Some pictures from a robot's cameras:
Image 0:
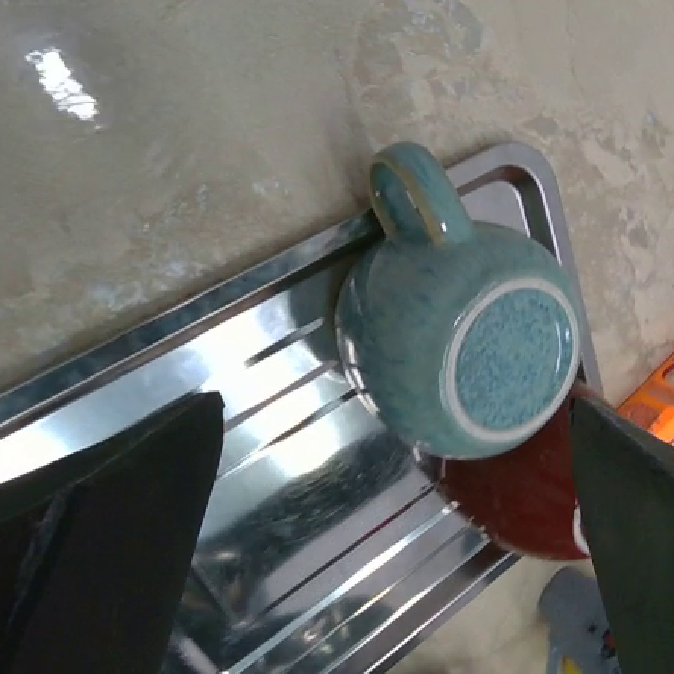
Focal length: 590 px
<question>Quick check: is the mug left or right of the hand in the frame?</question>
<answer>Right.</answer>
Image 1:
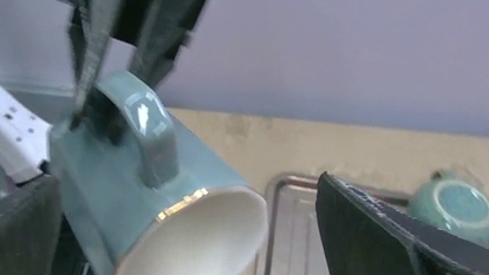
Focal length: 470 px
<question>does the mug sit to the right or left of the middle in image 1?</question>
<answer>Left.</answer>
